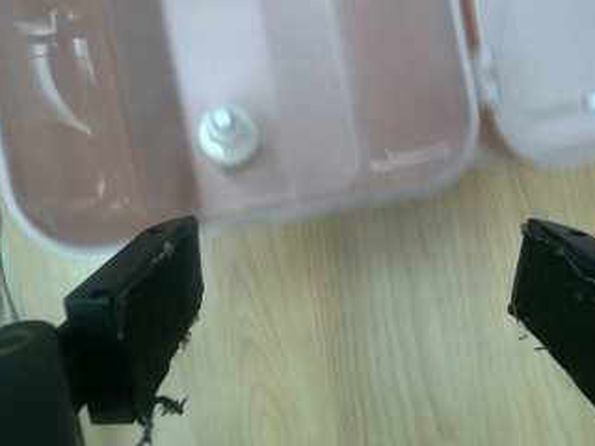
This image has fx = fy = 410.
- In this picture, how far from the camera is the spot at pixel (393, 108) (centimeters)?
- About 26.6 cm from the camera.
- Give a pixel on any box wall, and its distance along the optical axis in centimeters.
- (389, 84), 26.5 cm
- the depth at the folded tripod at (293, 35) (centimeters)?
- I can't find the folded tripod in this picture.
- The spot at pixel (564, 118) is how far from the camera (centimeters)?
- It's 28.6 cm away.
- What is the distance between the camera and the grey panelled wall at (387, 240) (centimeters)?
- I don't see a grey panelled wall.
